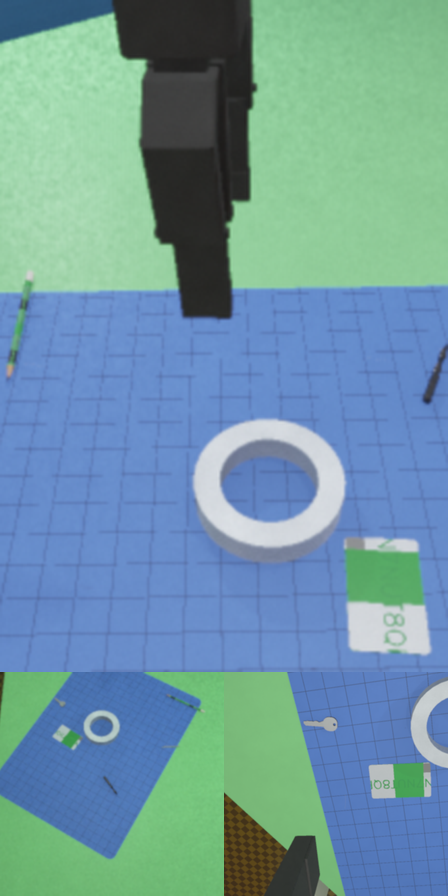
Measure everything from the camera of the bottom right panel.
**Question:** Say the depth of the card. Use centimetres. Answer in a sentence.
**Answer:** In camera coordinates, the card has a depth of 46.2 cm.

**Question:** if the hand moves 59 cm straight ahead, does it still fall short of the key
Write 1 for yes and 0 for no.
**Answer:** 0

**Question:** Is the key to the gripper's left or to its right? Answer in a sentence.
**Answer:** From the hand's current position, the key is to the left.

